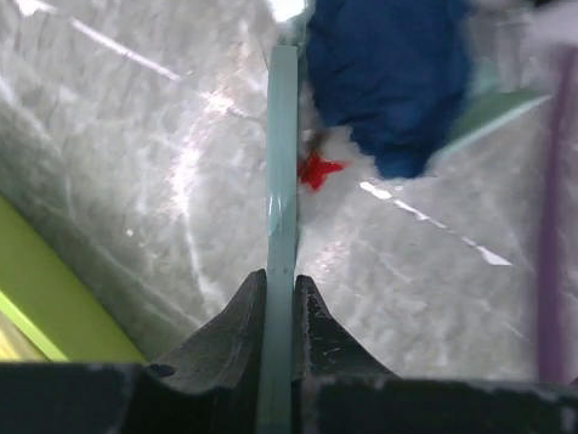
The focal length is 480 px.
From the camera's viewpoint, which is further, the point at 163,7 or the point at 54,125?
the point at 54,125

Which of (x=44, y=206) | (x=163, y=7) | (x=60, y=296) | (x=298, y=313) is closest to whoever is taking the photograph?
(x=298, y=313)

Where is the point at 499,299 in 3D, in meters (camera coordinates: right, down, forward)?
(0.138, 0.054, 0.306)

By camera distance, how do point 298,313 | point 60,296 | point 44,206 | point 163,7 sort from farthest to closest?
1. point 44,206
2. point 60,296
3. point 163,7
4. point 298,313

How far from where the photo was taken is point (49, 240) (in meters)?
0.306

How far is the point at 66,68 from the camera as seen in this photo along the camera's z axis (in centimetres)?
26.3

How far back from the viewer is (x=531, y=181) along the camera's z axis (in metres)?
0.273

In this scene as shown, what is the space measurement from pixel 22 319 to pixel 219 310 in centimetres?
12.2

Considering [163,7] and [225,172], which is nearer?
[163,7]

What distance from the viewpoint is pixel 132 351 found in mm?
319

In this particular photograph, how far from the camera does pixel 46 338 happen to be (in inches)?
9.28

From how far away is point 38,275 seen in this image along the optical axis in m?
0.266

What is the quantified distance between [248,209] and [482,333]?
180mm

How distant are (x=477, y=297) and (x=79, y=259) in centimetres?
26.1

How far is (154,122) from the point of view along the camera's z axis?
10.70 inches

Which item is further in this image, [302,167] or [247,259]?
[247,259]

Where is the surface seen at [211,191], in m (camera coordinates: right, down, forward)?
(-0.046, -0.015, 0.287)

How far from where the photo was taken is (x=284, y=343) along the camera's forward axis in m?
0.090

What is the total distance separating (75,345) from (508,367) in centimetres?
28.1

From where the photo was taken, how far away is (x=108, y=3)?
24.9 centimetres

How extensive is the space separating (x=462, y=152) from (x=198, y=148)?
151 millimetres

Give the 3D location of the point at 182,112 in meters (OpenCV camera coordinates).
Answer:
(-0.059, -0.058, 0.269)

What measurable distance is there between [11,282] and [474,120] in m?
0.246
